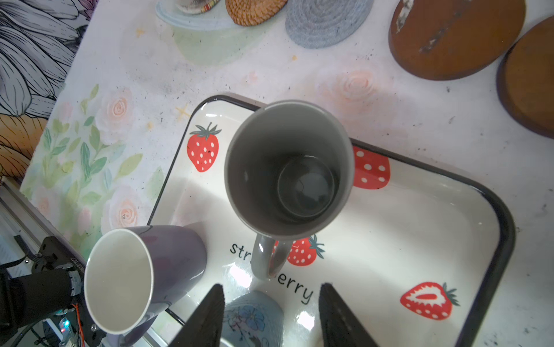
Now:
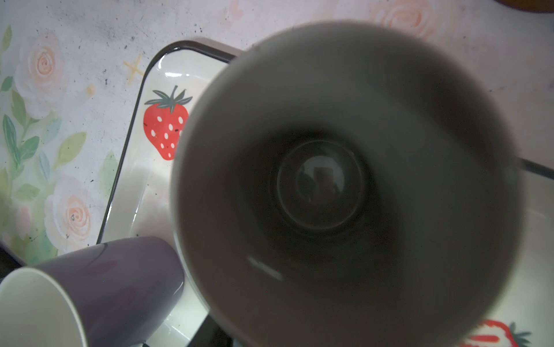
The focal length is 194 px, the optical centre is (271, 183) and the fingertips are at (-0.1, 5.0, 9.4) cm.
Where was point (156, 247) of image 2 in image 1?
[190, 233]
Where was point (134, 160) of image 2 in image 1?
[178, 172]
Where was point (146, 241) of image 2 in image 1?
[181, 229]
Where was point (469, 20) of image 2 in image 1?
[397, 84]
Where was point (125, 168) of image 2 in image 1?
[171, 178]
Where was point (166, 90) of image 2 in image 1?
[204, 125]
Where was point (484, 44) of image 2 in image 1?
[407, 98]
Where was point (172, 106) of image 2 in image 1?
[207, 135]
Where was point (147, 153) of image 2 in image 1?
[187, 167]
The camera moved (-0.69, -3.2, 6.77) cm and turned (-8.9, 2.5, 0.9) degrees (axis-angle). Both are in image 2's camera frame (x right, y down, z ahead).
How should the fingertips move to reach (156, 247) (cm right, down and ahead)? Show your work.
Same point in image 1: (190, 233)
Lens distortion: small
Without the rotation = (190, 233) rotated by (8.9, -2.5, -0.9) degrees = (183, 204)
Shift in y = 204 - 247 = -43 px
Pixels from centre = 204 - 183 = 21 px
Depth = (focal length * move down - pixels from centre * move ahead) / shift = (194 * (-3.2) - 21 * 6.77) / (-43) = (-620.8 - 142.17) / (-43) = -762.97 / (-43) = 17.7 cm
Right of the camera ≈ -10.4 cm
Down from the camera ≈ 5.4 cm
From the fingertips = (right, down, depth) - fingertips = (-10.4, 5.4, 17.7) - (-0.1, 5.0, 9.4) = (-10.3, 0.4, 8.3) cm
Is that point where the fingertips would close? no
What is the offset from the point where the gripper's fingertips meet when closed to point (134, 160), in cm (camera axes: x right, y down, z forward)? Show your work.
Same point in image 1: (178, 172)
Lens distortion: small
Without the rotation = (178, 172) rotated by (8.9, -2.5, -0.9) degrees = (165, 142)
Shift in x = 165 - 134 = 31 px
Pixels from centre = 165 - 271 = -106 px
Depth = (focal length * move right - pixels from centre * move ahead) / shift = (194 * (-0.69) - (-106) * 6.77) / 31 = (-133.86 - (-717.62)) / 31 = 583.76 / 31 = 18.8 cm
Right of the camera = (x - centre x) * depth / focal length = (134 - 271) * 18.8 / 194 = -13.3 cm
Down from the camera = (y - centre y) * depth / focal length = (160 - 183) * 18.8 / 194 = -2.2 cm
From the fingertips = (right, down, depth) - fingertips = (-13.3, -2.2, 18.8) - (-0.1, 5.0, 9.4) = (-13.2, -7.2, 9.4) cm
Is that point where the fingertips would close? no
